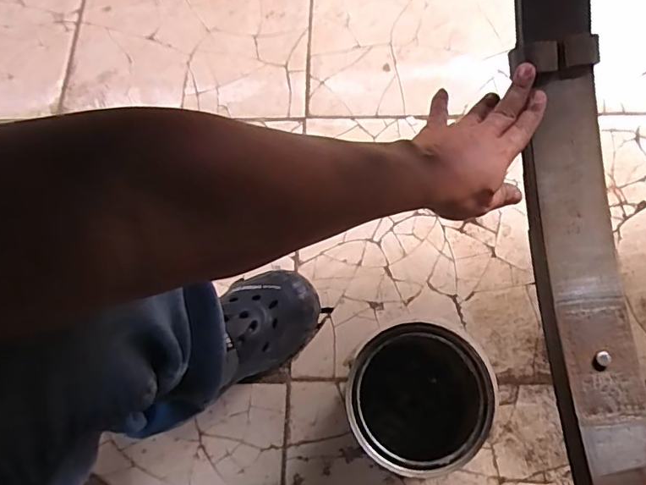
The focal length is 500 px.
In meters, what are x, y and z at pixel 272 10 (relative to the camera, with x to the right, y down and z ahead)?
(-0.086, -0.405, 0.891)

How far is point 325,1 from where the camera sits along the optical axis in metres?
0.902

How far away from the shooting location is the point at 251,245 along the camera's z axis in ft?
0.884

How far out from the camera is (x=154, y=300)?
0.970 ft

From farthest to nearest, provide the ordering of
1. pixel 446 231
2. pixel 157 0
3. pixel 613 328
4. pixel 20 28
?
pixel 157 0 → pixel 20 28 → pixel 446 231 → pixel 613 328

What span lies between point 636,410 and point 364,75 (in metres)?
0.639

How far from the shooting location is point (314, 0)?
90.1cm

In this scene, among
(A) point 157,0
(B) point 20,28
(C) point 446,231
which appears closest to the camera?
(C) point 446,231

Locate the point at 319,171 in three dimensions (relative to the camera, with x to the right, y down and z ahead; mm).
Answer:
(-2, -41, 289)

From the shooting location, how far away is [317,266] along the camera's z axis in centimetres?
74.4

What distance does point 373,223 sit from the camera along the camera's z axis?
0.752 metres

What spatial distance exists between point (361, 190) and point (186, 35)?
0.687m

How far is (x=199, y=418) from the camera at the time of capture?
0.665 meters

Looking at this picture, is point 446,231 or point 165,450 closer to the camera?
point 165,450

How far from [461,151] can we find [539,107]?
10.1cm

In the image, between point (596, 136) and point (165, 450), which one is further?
point (165, 450)

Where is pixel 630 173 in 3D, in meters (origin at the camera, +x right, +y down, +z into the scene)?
(0.469, -0.106, 0.743)

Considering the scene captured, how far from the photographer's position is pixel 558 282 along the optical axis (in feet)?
1.433

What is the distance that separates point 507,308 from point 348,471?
12.02 inches

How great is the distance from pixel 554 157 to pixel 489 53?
1.461 feet

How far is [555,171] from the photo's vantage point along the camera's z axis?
0.442m

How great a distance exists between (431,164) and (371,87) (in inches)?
20.41

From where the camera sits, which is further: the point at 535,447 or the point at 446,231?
the point at 446,231
